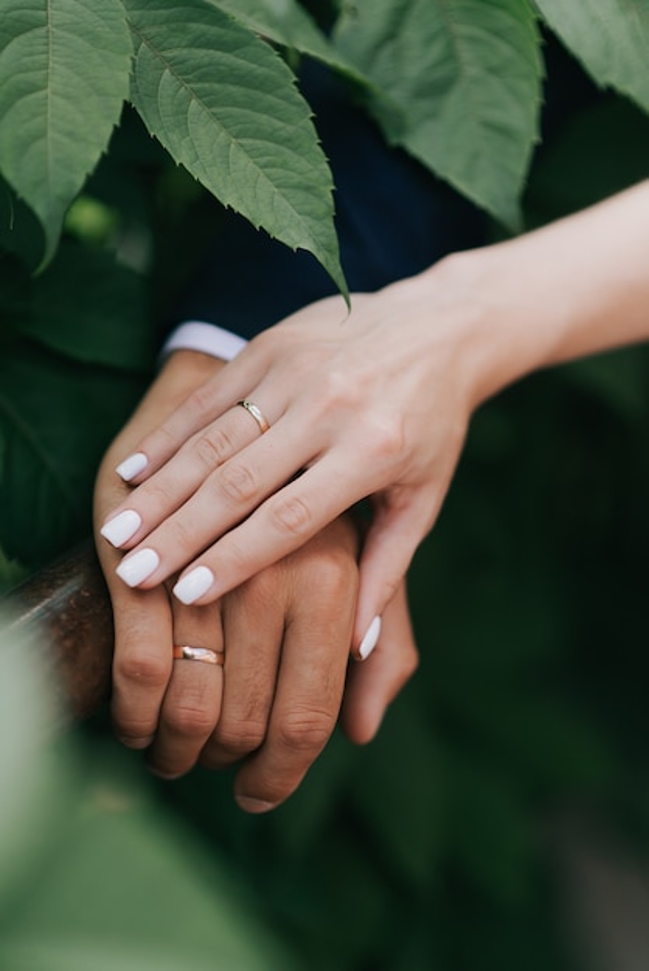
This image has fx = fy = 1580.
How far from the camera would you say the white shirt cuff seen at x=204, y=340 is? The z-distance from the camera to the white shirt cuff seen at x=204, y=340 is 0.639 m.
